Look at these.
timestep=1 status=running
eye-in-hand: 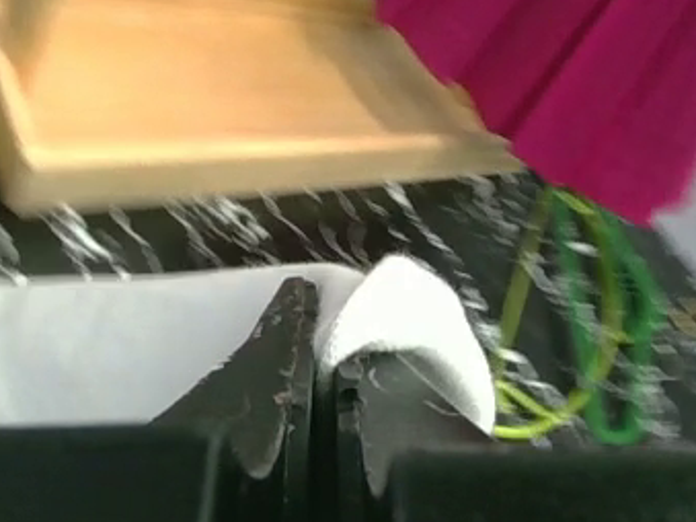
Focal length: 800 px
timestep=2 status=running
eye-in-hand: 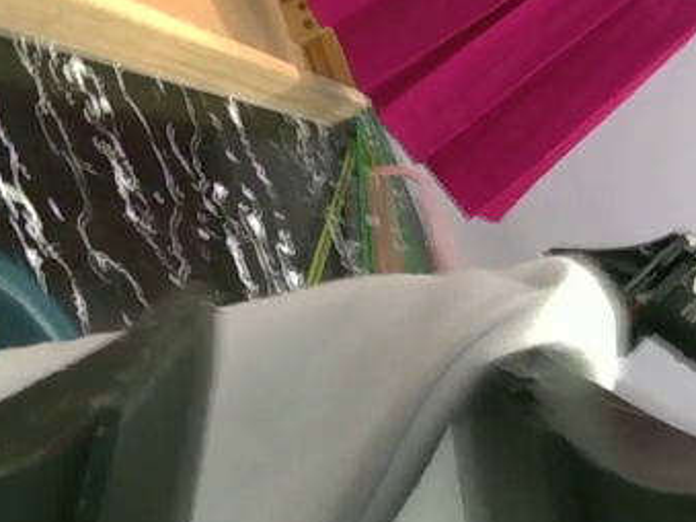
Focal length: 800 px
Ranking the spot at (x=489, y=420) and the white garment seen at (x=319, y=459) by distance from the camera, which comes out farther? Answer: the white garment seen at (x=319, y=459)
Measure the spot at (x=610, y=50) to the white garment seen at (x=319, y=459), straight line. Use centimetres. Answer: 58.4 cm
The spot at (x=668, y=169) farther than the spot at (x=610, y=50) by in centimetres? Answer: 34.1 cm
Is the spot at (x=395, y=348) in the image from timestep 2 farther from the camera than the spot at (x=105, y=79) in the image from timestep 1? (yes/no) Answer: no
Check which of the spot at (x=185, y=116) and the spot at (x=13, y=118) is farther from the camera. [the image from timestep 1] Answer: the spot at (x=185, y=116)
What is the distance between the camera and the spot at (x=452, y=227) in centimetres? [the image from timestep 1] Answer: 79.0 cm
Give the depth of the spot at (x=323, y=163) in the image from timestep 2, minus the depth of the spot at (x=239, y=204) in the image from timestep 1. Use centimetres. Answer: 17.6 cm
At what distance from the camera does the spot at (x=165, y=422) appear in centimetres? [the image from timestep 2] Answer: 10.3 cm
